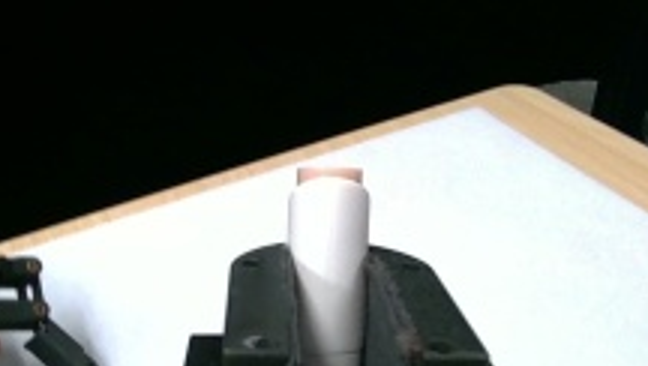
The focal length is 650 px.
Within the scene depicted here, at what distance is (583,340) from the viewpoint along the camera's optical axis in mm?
323

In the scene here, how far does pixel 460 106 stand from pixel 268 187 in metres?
0.17

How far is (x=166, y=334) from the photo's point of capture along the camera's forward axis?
33.6 cm

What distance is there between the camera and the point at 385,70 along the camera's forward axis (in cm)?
88.6

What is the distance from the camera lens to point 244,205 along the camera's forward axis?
0.43 m

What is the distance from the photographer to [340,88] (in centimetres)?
85.2

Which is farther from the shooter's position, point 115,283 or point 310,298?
point 115,283

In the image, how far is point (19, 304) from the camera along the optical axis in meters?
0.28

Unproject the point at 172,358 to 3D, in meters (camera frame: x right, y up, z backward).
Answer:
(-0.078, -0.090, -0.323)

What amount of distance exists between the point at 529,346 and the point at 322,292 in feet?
0.83

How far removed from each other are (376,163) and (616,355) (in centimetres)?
20.1

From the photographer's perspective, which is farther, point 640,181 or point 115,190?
point 115,190

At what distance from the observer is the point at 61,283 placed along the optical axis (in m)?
0.37

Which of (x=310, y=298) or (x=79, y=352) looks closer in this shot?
(x=310, y=298)

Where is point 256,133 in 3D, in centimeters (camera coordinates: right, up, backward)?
(-8.4, 5.9, -80.4)

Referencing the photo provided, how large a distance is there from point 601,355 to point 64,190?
56.3cm

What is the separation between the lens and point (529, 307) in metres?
0.34

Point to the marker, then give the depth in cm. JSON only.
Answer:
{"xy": [325, 343], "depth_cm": 9.8}
